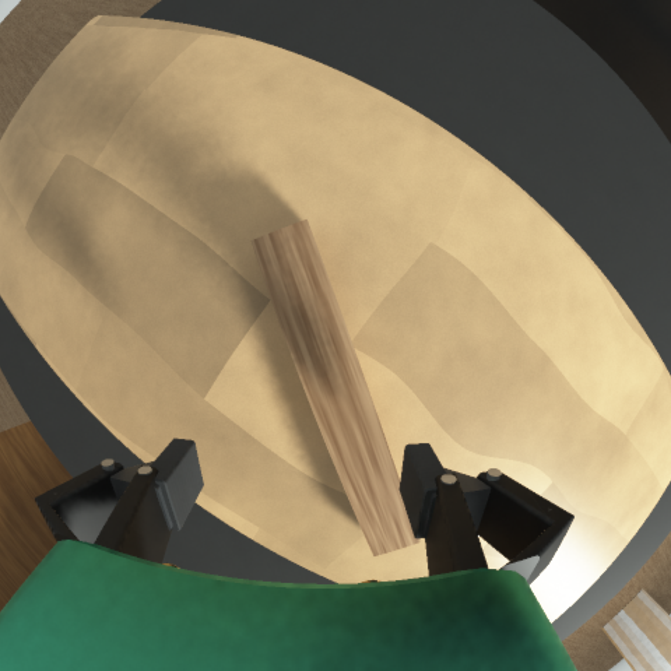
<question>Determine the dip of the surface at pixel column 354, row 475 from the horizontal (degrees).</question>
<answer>0°</answer>
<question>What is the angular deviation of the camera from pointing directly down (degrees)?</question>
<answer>4°</answer>
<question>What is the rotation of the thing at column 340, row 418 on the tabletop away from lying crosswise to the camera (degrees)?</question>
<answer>70°</answer>
